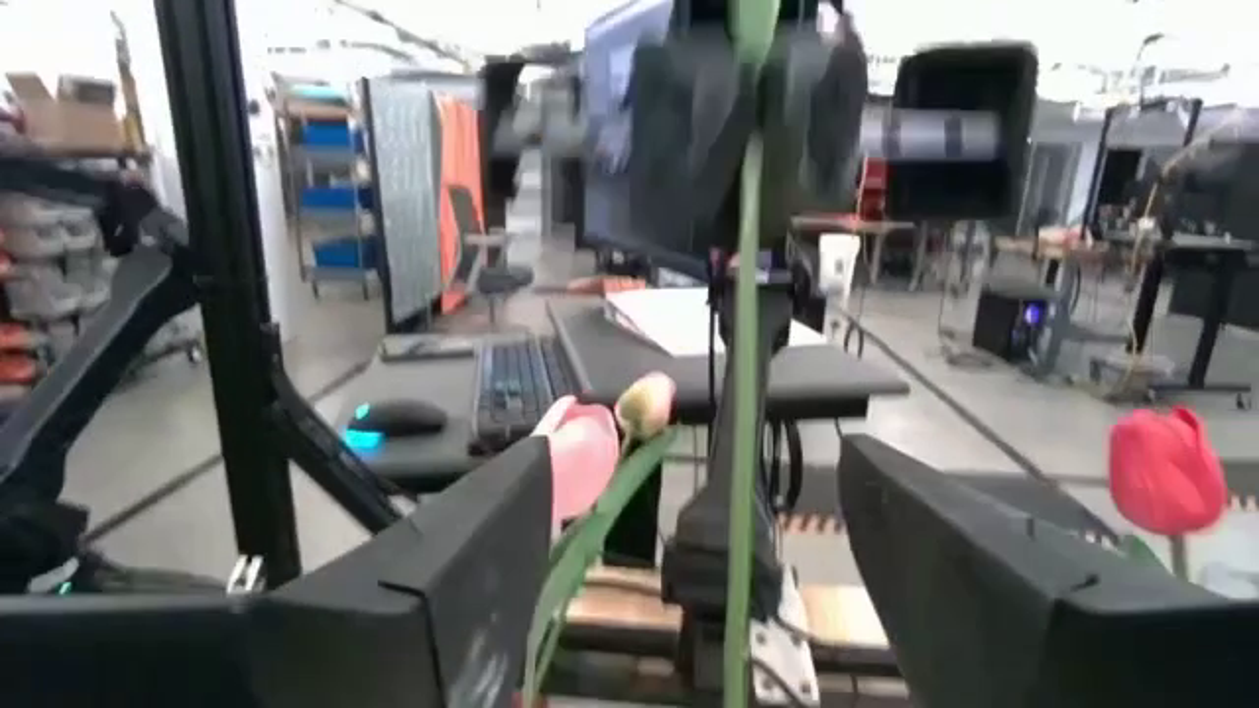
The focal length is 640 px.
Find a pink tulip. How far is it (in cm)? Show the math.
Pixel: (644, 404)
Endpoints: (636, 382), (660, 432)
Apparent size = sqrt((660 - 636)**2 + (432 - 382)**2) = 55 px
True size ~ 3.4 cm
Depth = focal length * true size / apparent size = 640 * 3.4 / 55 = 39.6 cm
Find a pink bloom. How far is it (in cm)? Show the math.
Pixel: (1169, 490)
Endpoints: (1144, 410), (1182, 534)
Apparent size = sqrt((1182 - 1144)**2 + (534 - 410)**2) = 130 px
True size ~ 4.6 cm
Depth = focal length * true size / apparent size = 640 * 4.6 / 130 = 22.6 cm
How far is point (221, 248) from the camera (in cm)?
42.6
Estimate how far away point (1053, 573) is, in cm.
6.2
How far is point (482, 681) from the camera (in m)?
0.072
